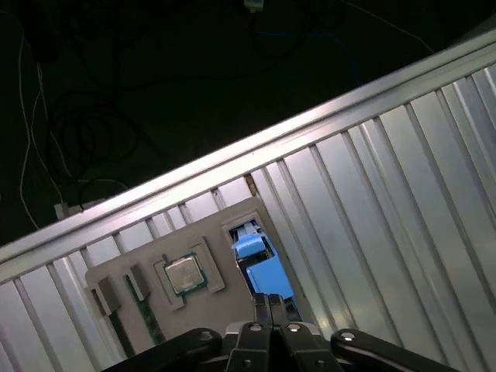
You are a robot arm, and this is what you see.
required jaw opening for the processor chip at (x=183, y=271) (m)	0.034
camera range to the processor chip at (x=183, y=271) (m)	0.318
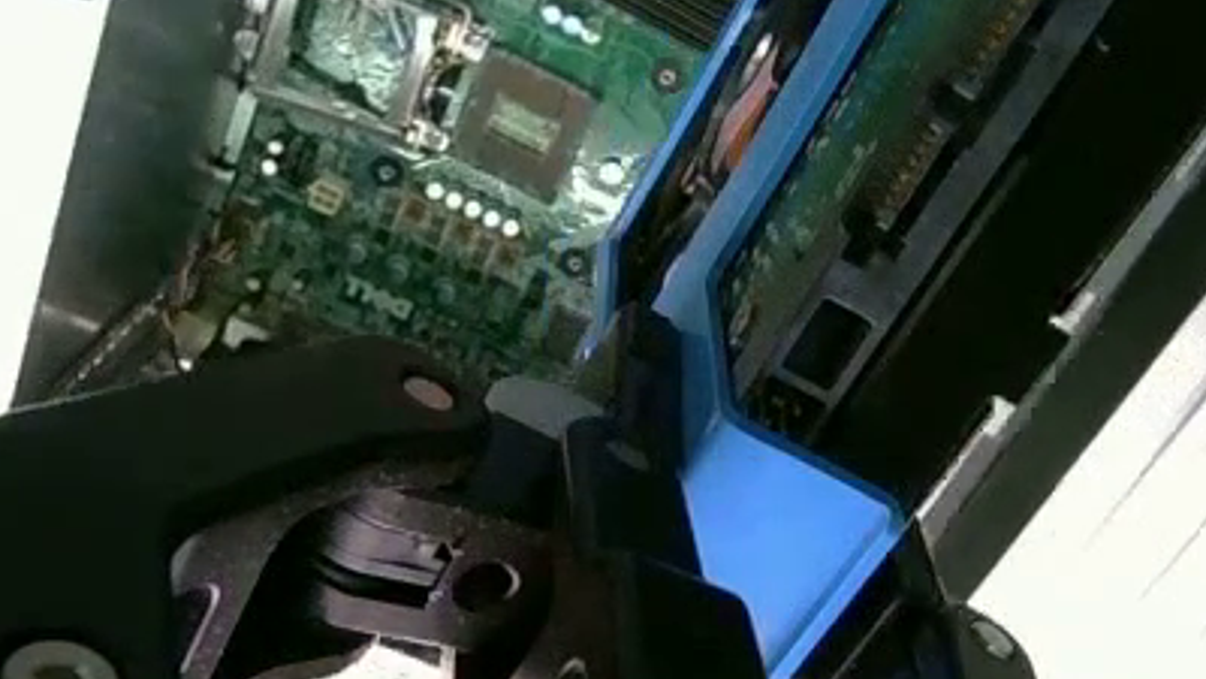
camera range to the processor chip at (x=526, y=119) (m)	0.416
